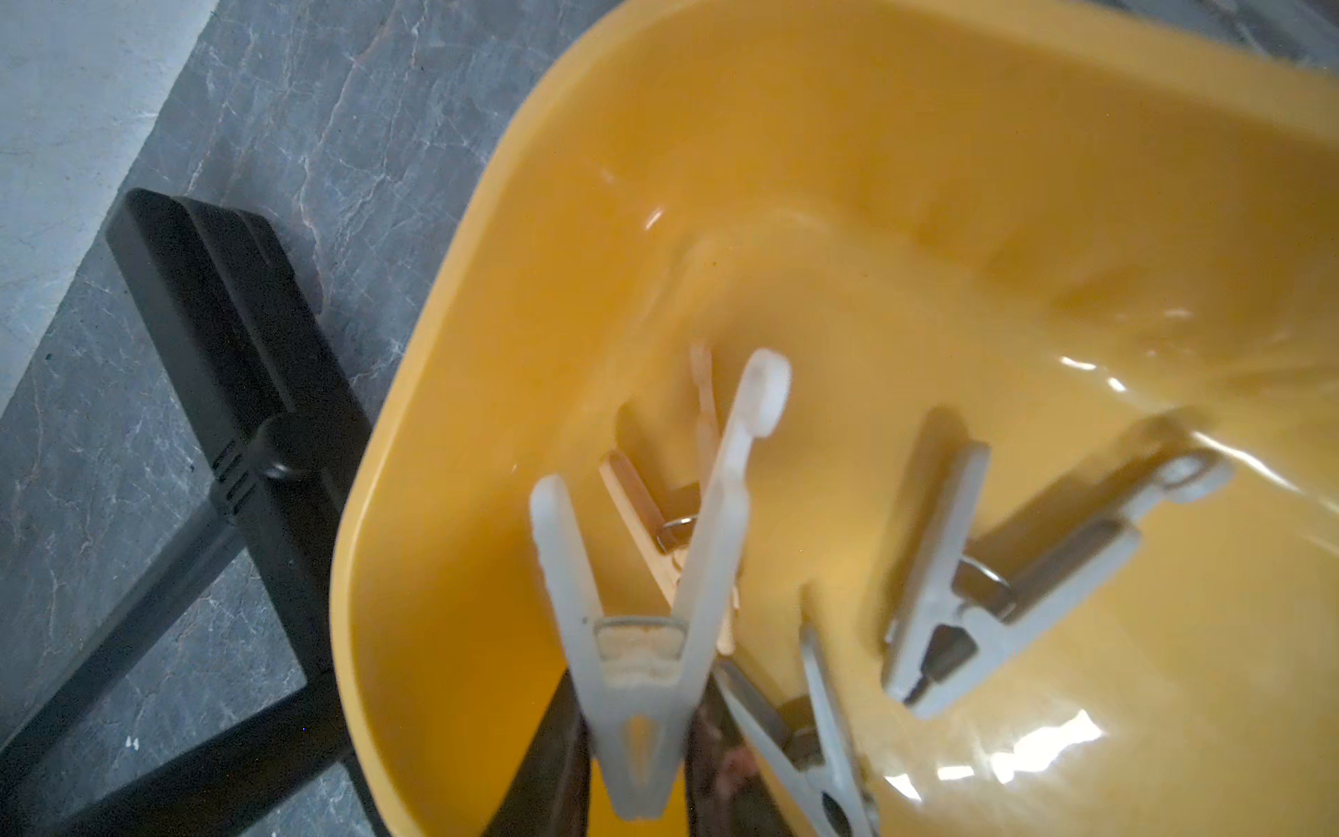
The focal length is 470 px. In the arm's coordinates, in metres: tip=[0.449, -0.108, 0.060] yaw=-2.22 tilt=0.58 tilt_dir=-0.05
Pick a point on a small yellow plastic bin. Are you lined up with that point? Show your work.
Small yellow plastic bin: at (870, 181)
Where the gripper would land: (648, 687)
Error right in the image ~ 0.041 m
Error up in the image ~ 0.098 m
Image right, in the arm's axes = (cos(yaw), sin(yaw)) = (cos(-2.22), sin(-2.22)) = (-0.605, -0.797)
Image up, in the arm's axes = (-sin(yaw), cos(yaw)) = (0.797, -0.605)
Move = error right * image right + error up * image up = 0.041 * (-0.605, -0.797) + 0.098 * (0.797, -0.605) = (0.053, -0.092) m
Goal = tip + move = (0.449, -0.108) + (0.053, -0.092) = (0.502, -0.200) m
Length of the move = sqrt(0.053**2 + (-0.092)**2) = 0.106 m
Lined up (within 0.02 m)? 0.106 >= 0.02, so no
